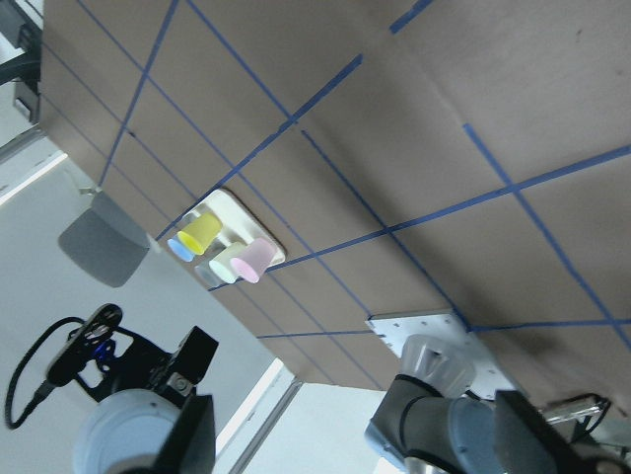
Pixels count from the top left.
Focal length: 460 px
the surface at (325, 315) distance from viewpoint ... 1140 millimeters
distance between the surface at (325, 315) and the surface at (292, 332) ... 257 millimeters
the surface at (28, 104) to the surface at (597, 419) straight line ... 1568 millimeters
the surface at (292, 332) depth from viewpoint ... 1362 millimeters
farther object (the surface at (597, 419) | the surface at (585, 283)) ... The surface at (597, 419)
